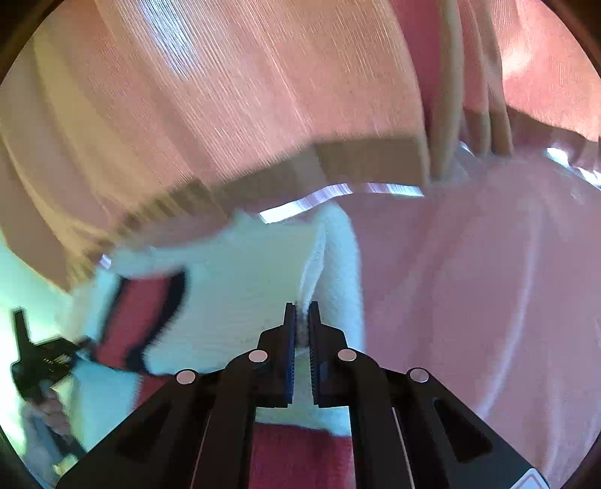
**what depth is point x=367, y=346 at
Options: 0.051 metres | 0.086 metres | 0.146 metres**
0.146 metres

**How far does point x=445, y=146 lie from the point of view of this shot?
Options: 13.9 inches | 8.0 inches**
8.0 inches

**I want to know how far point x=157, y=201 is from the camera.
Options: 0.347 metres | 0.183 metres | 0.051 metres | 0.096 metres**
0.347 metres

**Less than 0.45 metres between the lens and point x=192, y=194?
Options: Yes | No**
Yes

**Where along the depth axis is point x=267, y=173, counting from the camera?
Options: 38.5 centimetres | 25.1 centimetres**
25.1 centimetres

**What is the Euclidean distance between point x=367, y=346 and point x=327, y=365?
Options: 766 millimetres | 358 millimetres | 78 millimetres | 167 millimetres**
78 millimetres

